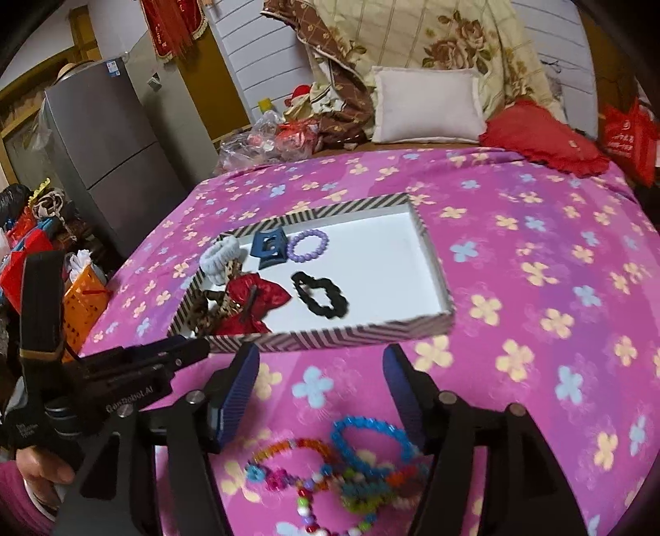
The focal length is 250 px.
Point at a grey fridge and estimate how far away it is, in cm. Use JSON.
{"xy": [129, 157], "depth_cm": 96.5}
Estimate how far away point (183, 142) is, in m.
1.397
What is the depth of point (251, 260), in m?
0.401
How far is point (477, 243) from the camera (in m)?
0.284
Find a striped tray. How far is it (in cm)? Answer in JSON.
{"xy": [423, 326], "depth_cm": 20.7}
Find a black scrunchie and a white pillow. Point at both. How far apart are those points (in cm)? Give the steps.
Black scrunchie: at (301, 280), depth: about 29.9 cm
White pillow: at (423, 105), depth: about 64.8 cm
Gap across the image: about 70.7 cm
Depth gap = 64.8 - 29.9 = 34.9 cm
Total distance = sqrt(gap across the image^2 + depth gap^2) = sqrt(70.7^2 + 34.9^2) = 78.8 cm
